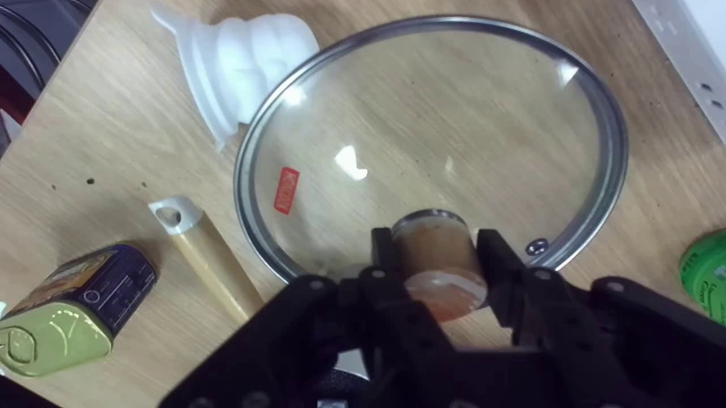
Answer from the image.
[INFO] camera range to the brown knob at (437, 255): 15.4 cm
[INFO] camera range to point (657, 170): 30.3 cm
[INFO] camera range to point (34, 151): 32.4 cm
[INFO] camera range to point (74, 389): 45.7 cm
[INFO] camera range to point (655, 56): 26.6 cm
[INFO] camera range to point (598, 358): 8.3 cm
